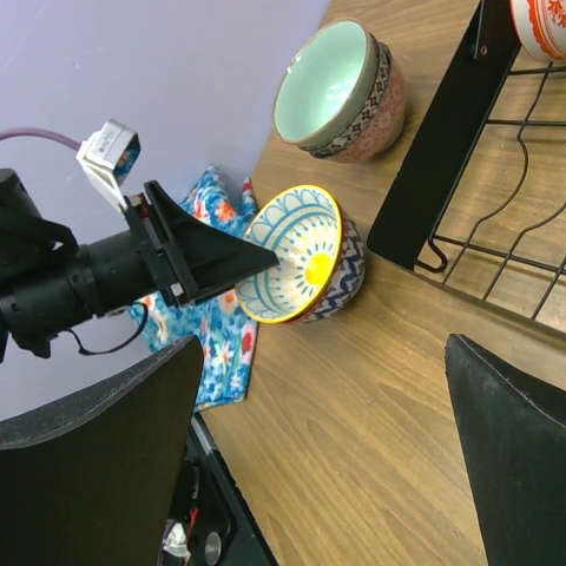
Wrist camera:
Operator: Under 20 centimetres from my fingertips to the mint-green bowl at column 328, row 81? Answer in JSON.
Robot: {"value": false}
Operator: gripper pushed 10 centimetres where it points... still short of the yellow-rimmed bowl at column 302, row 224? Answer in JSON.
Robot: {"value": true}
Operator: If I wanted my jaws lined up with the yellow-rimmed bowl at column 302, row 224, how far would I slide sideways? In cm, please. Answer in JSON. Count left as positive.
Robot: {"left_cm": 2.7}
